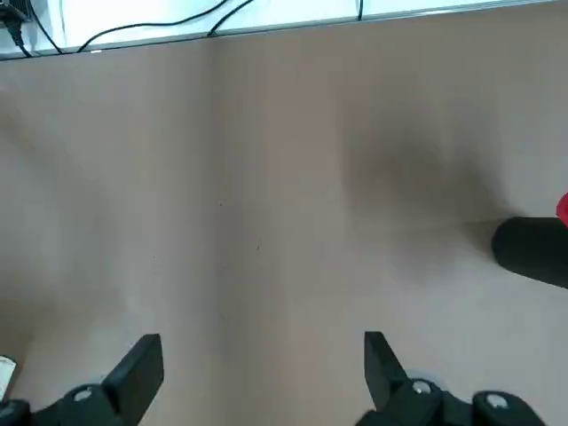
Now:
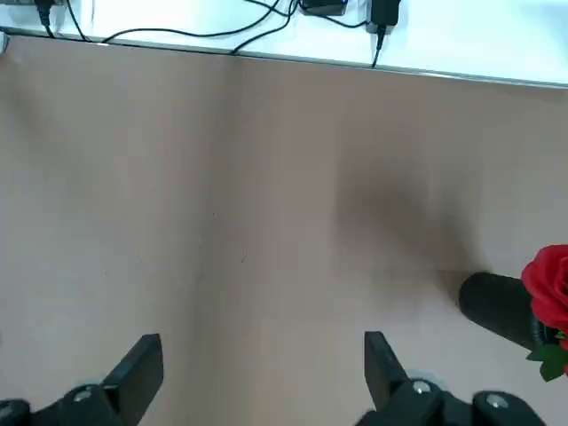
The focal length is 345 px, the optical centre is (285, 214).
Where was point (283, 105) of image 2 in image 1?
[271, 79]
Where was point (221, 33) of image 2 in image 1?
[193, 16]
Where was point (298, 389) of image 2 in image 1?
[336, 368]
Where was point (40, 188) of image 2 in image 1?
[47, 210]
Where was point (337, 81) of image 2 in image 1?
[323, 42]
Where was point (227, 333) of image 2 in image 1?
[255, 322]
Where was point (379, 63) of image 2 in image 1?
[365, 13]
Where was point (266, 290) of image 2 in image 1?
[287, 273]
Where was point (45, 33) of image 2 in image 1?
[21, 53]
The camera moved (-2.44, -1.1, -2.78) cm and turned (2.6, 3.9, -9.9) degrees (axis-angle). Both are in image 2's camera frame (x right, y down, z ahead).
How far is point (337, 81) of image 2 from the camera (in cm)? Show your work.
In image 1: (323, 42)
Lens distortion: small
Without the rotation = (323, 42) rotated by (-2.6, -3.9, 9.9) degrees = (326, 69)
Shift in y = 69 − 81 = -12 px
Pixels from centre = 69 − 214 = -145 px
Depth = (focal length × move down − pixels from centre × move ahead) / shift = (345 × (-1.1) − (-145) × (-2.78)) / (-12) = (-379.5 − 403.1) / (-12) = -782.6 / (-12) = 65.2 cm
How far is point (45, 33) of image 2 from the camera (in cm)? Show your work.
In image 1: (21, 53)
Lens distortion: small
Without the rotation = (21, 53) rotated by (-2.6, -3.9, 9.9) degrees = (21, 18)
Shift in x = 21 − 45 = -24 px
Pixels from centre = 21 − 285 = -264 px
Depth = (focal length × move right − pixels from centre × move ahead) / shift = (345 × (-2.44) − (-264) × (-2.78)) / (-24) = (-841.8 − 733.92) / (-24) = -1575.72 / (-24) = 65.7 cm
